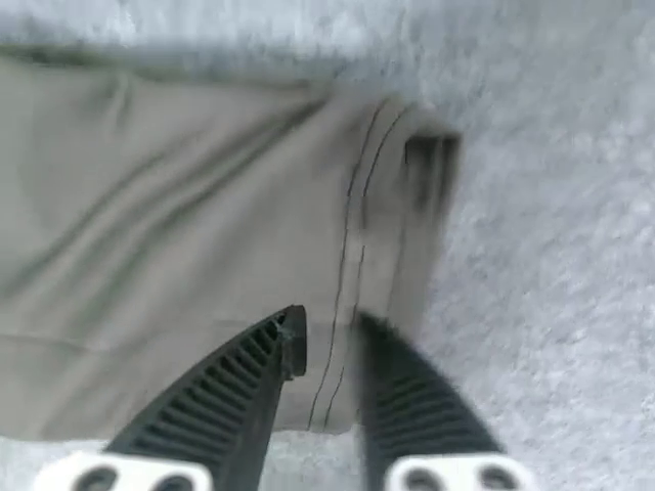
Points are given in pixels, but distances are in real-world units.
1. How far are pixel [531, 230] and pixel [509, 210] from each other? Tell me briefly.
Approximately 1.3cm.
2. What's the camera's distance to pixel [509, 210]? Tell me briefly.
18.4cm.
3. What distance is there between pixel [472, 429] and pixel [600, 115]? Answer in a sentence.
My estimate is 13.7cm.
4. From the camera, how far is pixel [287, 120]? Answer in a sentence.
It's about 15.5cm away.
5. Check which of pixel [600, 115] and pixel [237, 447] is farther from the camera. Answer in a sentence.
The more distant is pixel [600, 115].
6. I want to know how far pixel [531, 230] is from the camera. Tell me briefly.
18.7cm.
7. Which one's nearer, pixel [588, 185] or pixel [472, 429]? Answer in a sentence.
The nearer one is pixel [472, 429].
